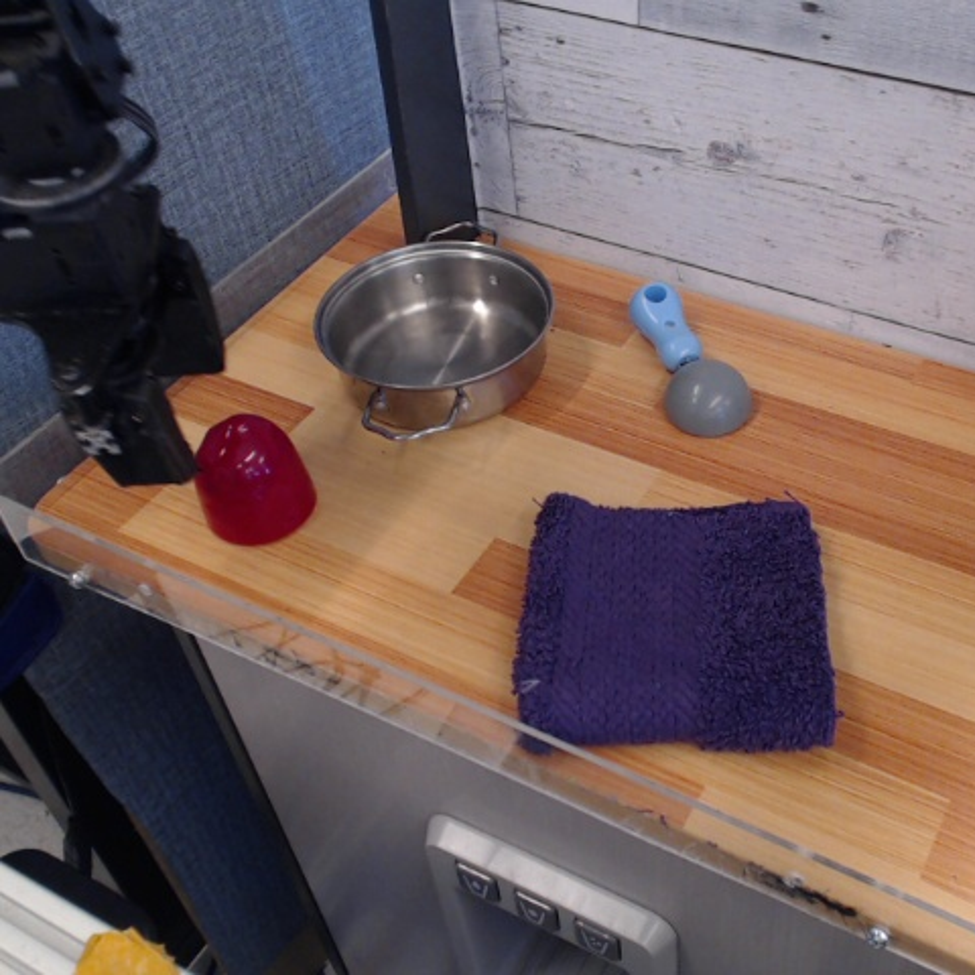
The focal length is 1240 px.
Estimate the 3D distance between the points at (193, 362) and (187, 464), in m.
0.058
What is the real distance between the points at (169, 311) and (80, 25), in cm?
12.4
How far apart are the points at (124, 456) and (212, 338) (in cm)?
6.1
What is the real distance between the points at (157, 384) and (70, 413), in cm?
2.7
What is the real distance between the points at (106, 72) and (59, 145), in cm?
2.6
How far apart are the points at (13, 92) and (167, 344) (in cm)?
13.3
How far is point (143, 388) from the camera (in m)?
0.388
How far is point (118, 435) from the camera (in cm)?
38.7
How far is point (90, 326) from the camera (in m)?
0.385
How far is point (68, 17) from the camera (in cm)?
32.8
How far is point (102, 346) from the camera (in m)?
0.379
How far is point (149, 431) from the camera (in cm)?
39.5
